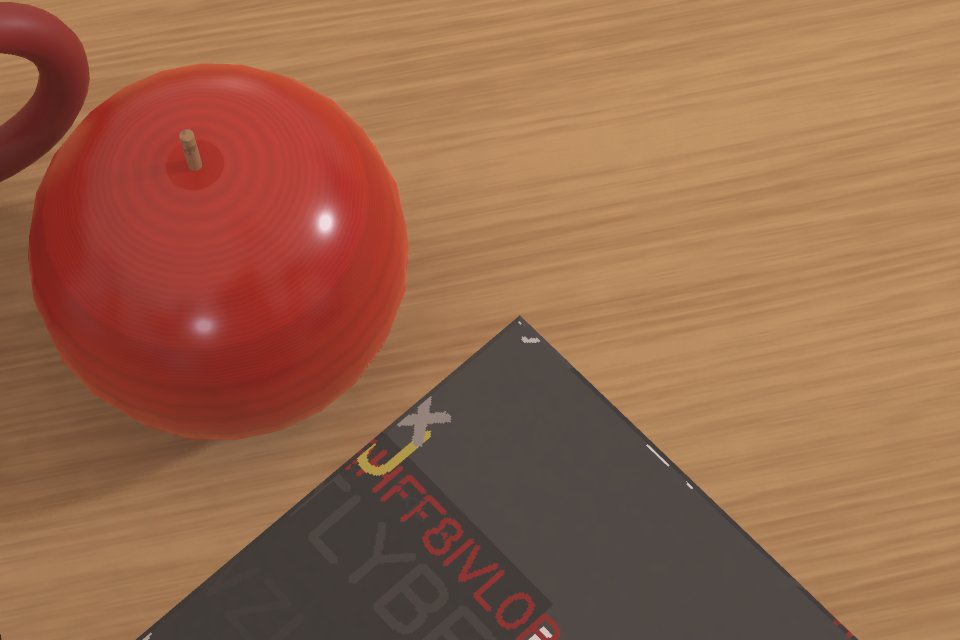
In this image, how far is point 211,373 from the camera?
1.207 ft

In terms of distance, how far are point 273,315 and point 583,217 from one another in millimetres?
94

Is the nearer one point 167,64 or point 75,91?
point 75,91

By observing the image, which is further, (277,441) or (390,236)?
(277,441)

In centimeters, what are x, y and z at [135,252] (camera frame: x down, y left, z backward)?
(-1.2, 6.1, -36.3)

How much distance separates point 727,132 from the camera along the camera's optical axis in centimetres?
44.4

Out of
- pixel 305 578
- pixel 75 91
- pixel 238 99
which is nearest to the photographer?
pixel 305 578

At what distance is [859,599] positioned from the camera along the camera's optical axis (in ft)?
1.304

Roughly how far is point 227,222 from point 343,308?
27 mm

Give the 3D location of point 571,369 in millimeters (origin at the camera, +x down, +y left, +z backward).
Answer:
(6, -10, -229)

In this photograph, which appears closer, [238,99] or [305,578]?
[305,578]

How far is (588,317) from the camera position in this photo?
0.425 meters

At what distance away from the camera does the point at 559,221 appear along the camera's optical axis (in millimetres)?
435

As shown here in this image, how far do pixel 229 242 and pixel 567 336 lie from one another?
0.089 meters

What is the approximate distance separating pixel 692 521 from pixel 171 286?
0.163 metres

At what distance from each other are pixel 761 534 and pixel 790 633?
19.0 centimetres

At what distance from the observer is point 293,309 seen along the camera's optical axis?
0.366 m

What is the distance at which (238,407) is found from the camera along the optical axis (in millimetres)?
375

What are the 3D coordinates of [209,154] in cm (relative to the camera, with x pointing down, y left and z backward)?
(-2.9, 4.8, -36.7)

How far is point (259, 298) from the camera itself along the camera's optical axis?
0.363m

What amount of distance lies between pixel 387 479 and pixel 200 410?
0.157 meters

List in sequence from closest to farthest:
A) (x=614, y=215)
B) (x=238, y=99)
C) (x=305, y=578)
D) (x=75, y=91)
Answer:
(x=305, y=578)
(x=238, y=99)
(x=75, y=91)
(x=614, y=215)

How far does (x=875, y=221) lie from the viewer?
1.422 feet
